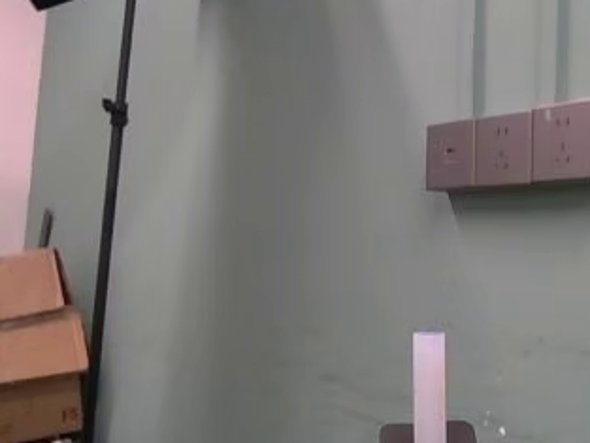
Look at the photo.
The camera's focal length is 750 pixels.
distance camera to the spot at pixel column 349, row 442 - 111.2 centimeters
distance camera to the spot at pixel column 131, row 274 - 182.8 centimeters
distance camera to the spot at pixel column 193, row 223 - 158.3 centimeters
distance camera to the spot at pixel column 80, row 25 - 230.3 centimeters
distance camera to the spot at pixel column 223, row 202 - 148.2 centimeters
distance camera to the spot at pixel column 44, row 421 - 185.8 centimeters
